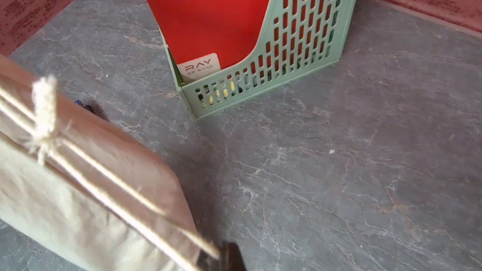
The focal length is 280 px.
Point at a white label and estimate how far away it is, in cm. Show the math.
Location: (200, 67)
Edges: (181, 74), (219, 61)
Size in the image = sqrt((219 - 181)^2 + (74 - 61)^2) = 40 px
True size ≈ 5.8 cm
Depth = focal length * true size / size in the image = 280 * 5.8 / 40 = 40.6 cm
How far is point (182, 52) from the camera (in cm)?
38.5
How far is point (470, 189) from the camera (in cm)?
34.4
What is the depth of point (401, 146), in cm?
38.4
